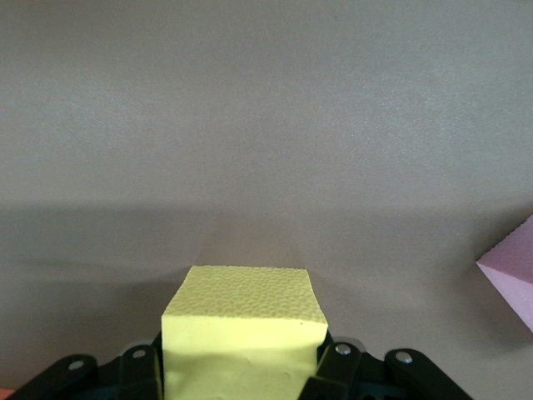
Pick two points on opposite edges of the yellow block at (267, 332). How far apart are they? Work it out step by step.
Actual size ≈ 5.7 cm
Edge pixels: (162, 332), (326, 332)
Size in the image = 326 - 162 = 164 px
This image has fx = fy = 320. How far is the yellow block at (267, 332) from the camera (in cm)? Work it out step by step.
Depth = focal length × actual size / size in the image = 320 × 5.7 / 164 = 11.1 cm
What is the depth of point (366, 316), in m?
0.17
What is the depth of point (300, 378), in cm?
11.3
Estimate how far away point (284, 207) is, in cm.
16.7
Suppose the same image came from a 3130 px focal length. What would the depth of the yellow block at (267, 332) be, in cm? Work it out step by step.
Depth = focal length × actual size / size in the image = 3130 × 5.7 / 164 = 108.8 cm
